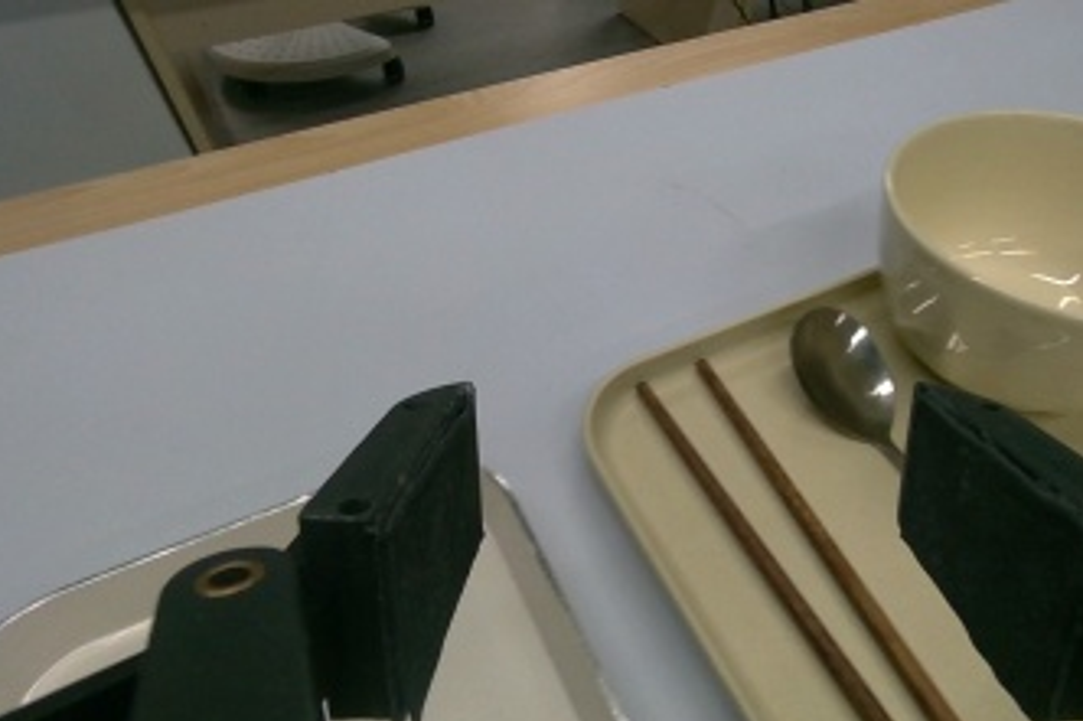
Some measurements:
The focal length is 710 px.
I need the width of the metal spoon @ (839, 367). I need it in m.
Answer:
0.028 m
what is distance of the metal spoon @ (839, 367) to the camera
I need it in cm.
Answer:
24.1 cm
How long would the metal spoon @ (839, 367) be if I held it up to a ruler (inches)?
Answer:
2.1 in
